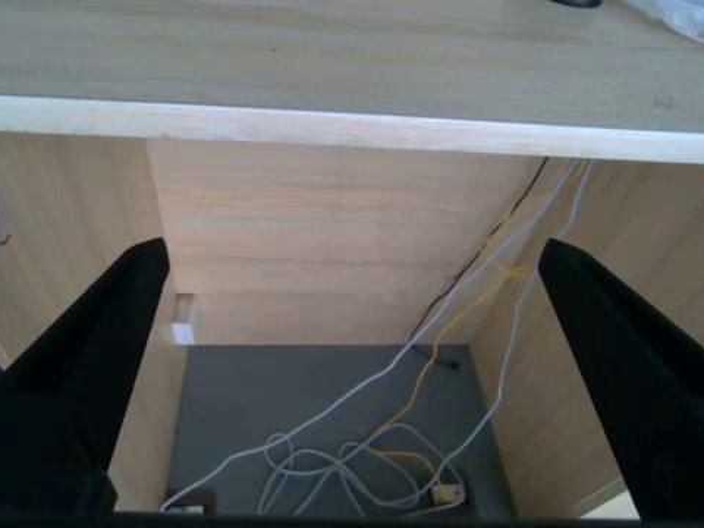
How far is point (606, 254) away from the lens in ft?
2.73

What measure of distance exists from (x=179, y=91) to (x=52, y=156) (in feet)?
1.01

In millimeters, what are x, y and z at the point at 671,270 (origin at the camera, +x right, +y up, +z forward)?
(440, -10, 709)

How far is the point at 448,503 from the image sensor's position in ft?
3.46

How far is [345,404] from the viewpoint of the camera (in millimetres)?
1164

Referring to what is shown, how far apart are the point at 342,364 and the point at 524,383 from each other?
421 millimetres

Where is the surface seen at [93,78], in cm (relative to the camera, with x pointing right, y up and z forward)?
(-12.7, 9.1, 23.8)

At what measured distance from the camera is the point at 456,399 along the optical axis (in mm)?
1207

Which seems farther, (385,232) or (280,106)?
(385,232)

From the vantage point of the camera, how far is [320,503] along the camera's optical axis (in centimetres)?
102.2

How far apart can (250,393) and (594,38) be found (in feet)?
3.32

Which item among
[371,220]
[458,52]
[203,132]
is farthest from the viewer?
[371,220]

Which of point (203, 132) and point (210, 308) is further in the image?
point (210, 308)

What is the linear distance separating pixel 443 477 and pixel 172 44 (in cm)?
104.9

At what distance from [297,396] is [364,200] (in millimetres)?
517

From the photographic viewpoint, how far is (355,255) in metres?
1.03

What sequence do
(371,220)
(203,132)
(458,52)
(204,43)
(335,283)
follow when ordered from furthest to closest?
(335,283) > (371,220) > (458,52) > (204,43) > (203,132)

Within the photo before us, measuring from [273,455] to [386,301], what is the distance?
0.42m

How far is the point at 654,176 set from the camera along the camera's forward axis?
0.74 metres

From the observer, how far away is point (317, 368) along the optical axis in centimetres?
121.4

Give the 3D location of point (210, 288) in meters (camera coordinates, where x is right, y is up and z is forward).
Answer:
(-0.303, -0.055, 1.052)

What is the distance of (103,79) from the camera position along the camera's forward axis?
9.37 inches

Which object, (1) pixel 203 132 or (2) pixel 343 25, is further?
(2) pixel 343 25
